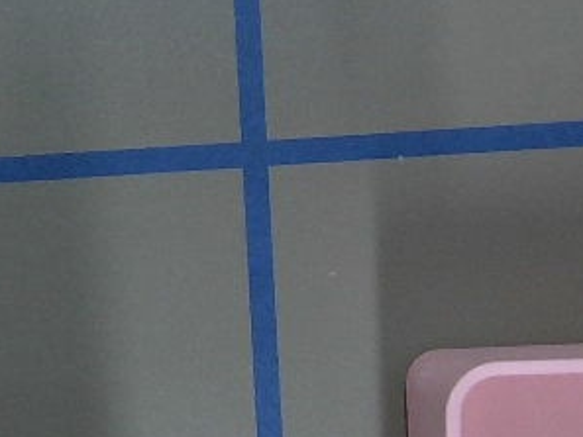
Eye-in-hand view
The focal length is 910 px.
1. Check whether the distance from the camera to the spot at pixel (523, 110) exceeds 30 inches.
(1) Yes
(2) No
2
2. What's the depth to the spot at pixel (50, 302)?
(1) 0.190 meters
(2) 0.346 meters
2
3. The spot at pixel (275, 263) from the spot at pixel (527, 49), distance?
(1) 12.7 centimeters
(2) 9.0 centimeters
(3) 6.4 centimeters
1
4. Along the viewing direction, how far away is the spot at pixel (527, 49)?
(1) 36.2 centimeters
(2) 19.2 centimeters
1
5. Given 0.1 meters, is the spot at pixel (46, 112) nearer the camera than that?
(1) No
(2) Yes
1
